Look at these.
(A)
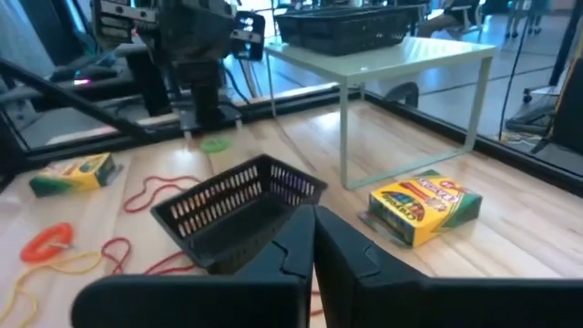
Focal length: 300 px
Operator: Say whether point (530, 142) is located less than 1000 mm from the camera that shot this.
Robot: No.
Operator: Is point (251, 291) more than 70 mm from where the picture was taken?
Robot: No.
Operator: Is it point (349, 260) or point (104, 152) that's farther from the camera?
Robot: Point (104, 152).
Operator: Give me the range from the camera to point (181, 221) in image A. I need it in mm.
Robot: 330 mm.
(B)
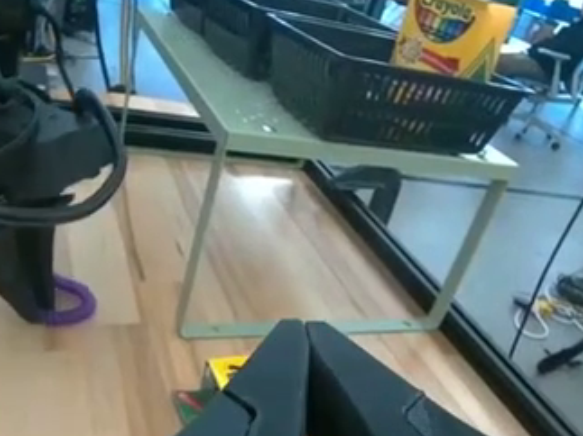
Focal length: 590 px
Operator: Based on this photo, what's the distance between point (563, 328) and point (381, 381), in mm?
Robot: 2528 mm.
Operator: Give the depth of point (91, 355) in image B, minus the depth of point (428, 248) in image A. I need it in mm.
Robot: 61 mm.
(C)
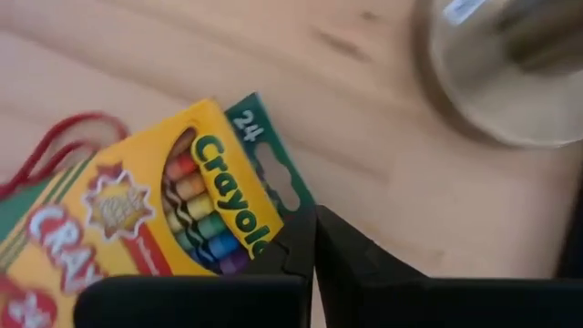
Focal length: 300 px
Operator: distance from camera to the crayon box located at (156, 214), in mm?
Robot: 121 mm.
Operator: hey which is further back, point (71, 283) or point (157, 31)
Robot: Point (157, 31).
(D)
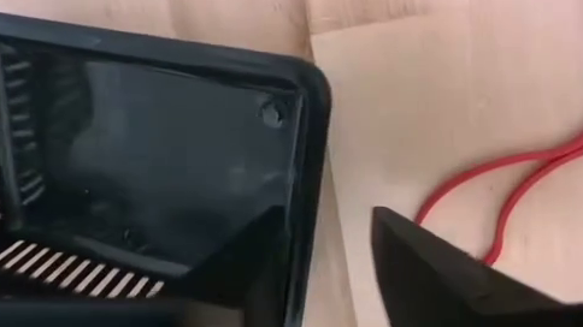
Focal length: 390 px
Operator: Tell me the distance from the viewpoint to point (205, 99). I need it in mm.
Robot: 128 mm.
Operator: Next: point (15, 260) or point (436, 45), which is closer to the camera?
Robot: Point (436, 45).
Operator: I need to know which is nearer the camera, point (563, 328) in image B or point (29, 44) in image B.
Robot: Point (29, 44) in image B.
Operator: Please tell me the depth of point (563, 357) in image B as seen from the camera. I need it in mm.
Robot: 2046 mm.
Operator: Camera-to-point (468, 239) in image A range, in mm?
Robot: 303 mm.
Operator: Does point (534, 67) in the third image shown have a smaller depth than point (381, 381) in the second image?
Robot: No.
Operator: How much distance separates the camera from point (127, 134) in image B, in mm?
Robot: 649 mm.
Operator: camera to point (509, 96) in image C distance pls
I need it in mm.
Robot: 119 mm.
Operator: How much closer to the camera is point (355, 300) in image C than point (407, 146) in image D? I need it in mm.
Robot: 63 mm.
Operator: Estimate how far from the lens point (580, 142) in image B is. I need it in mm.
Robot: 5274 mm.
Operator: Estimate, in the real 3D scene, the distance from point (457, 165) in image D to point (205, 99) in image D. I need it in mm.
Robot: 84 mm.
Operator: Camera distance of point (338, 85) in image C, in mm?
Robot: 133 mm.
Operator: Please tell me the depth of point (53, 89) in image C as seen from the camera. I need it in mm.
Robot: 125 mm.
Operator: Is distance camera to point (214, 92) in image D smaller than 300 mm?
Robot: Yes.
